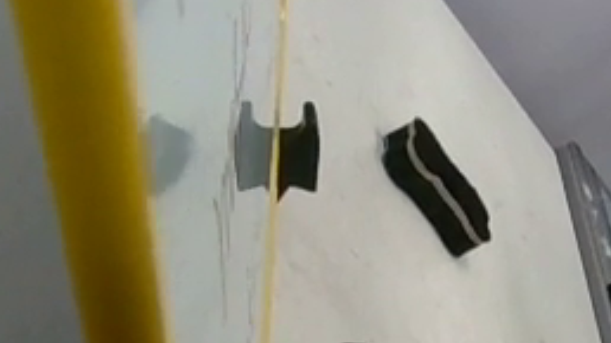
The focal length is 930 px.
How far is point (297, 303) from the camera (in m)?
0.33
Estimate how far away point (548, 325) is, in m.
0.57
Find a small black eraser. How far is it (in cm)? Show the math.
Position in the image: (417, 164)
Edges: (394, 131), (477, 244)
Size in pixels = sqrt((477 - 394)^2 + (244 - 131)^2) = 140 px
Physical size: about 7.2 cm
Distance from the camera = focal length * physical size / size in pixels = 930 * 7.2 / 140 = 47.8 cm
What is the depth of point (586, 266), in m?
0.77
